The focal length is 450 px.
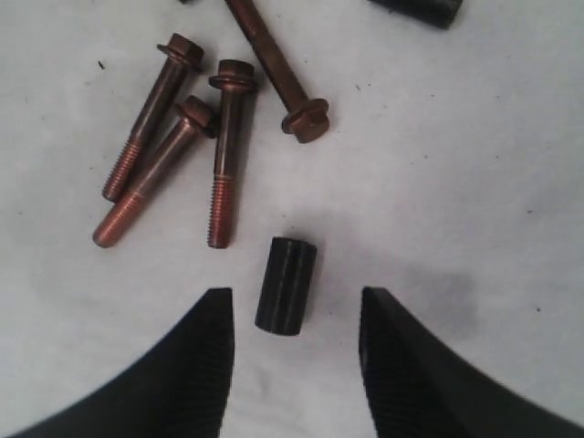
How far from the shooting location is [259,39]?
168 millimetres

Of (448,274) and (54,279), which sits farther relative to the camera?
(54,279)

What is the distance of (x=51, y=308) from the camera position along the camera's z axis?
0.185m

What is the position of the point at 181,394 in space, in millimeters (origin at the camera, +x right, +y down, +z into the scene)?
(-17, 30, 71)

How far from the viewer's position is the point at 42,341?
0.185 meters

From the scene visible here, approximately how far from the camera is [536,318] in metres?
0.155

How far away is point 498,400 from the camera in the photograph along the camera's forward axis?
0.069 m

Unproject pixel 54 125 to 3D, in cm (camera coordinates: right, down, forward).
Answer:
(-9.9, -3.1, 19.0)

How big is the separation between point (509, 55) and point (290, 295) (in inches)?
4.50

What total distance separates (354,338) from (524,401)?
98 mm

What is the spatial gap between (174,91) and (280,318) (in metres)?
0.095

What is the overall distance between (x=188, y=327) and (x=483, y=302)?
0.357ft

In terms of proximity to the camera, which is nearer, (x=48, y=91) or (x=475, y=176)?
(x=475, y=176)

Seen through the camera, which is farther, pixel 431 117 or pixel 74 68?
pixel 74 68

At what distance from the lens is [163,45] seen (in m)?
0.171

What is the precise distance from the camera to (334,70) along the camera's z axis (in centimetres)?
17.0

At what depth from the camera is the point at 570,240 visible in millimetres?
154
